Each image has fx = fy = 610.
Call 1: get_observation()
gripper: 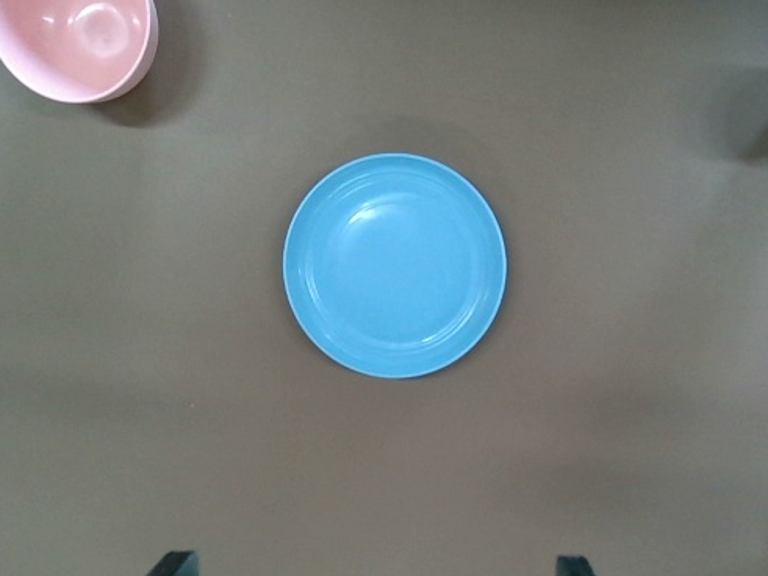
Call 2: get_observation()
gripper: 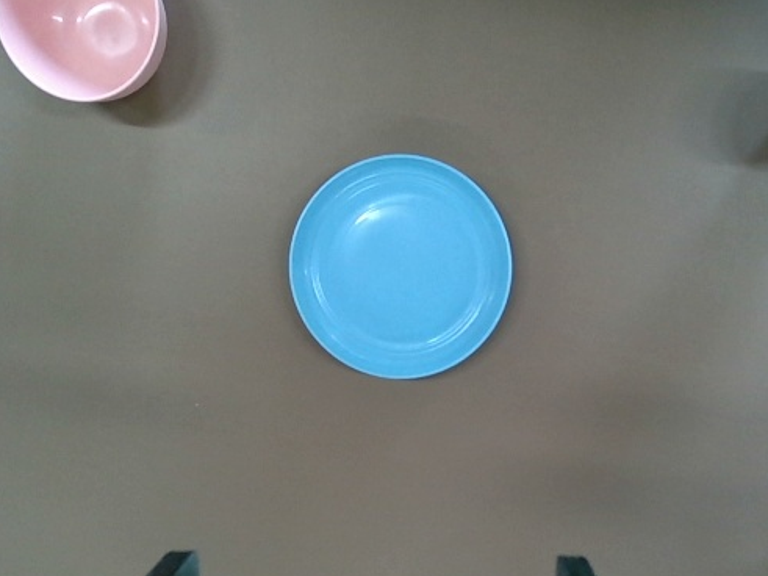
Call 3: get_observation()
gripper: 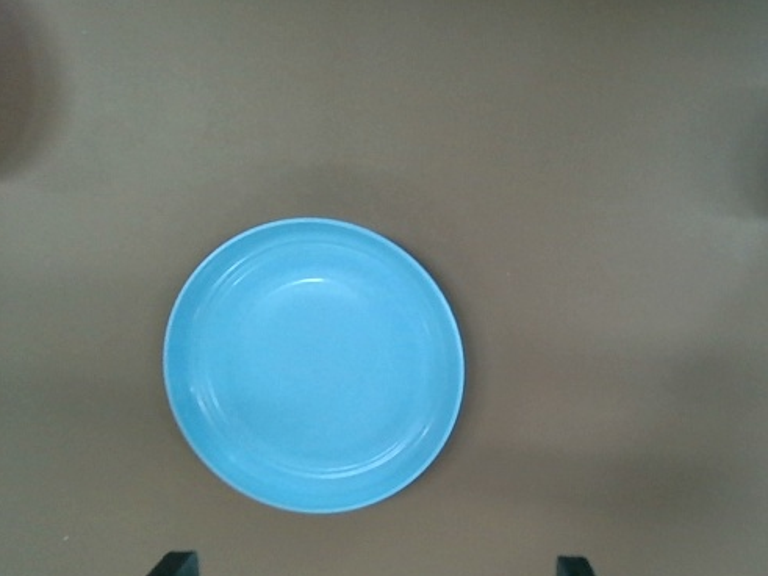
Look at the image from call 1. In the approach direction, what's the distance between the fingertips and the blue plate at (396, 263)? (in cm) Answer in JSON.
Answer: {"estimate_cm": 40.7}
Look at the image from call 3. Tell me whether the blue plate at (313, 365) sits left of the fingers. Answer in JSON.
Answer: {"estimate": true}
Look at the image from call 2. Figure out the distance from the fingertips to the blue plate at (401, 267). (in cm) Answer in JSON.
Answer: {"estimate_cm": 41.7}
